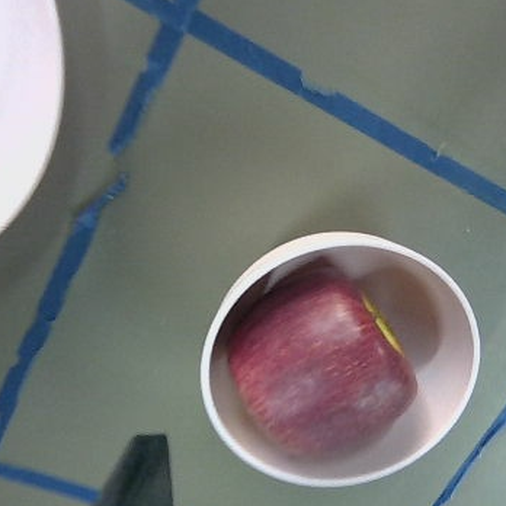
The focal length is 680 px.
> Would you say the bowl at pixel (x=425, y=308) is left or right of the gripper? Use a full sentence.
To reach the bowl at pixel (x=425, y=308), the hand has to go right.
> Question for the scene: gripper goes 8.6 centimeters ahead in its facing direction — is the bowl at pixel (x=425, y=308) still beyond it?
Yes
